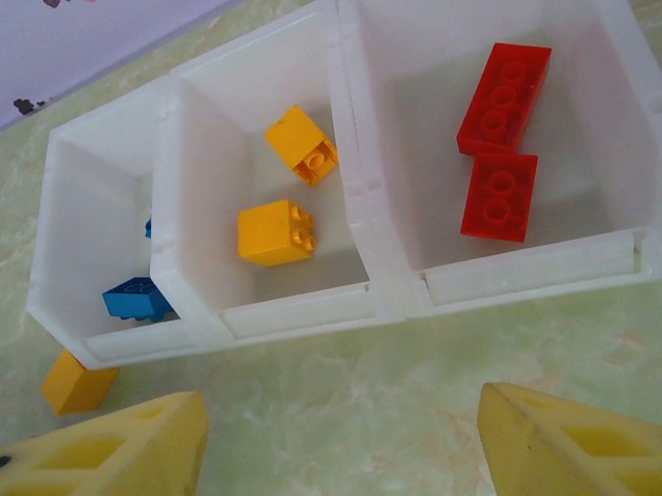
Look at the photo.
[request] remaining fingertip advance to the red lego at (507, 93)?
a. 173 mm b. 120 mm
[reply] a
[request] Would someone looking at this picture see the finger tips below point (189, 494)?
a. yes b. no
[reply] b
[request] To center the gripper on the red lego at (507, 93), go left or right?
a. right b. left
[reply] a
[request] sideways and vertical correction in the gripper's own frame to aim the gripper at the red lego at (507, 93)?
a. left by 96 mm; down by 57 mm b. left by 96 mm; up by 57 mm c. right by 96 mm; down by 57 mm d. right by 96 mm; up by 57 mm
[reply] d
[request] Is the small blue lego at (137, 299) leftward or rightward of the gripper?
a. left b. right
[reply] a
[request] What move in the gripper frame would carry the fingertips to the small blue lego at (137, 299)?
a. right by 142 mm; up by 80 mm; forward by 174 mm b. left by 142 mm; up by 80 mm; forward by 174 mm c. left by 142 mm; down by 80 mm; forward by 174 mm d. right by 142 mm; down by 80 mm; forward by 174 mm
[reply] c
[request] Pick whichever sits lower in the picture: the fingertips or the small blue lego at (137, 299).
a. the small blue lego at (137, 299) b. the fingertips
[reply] b
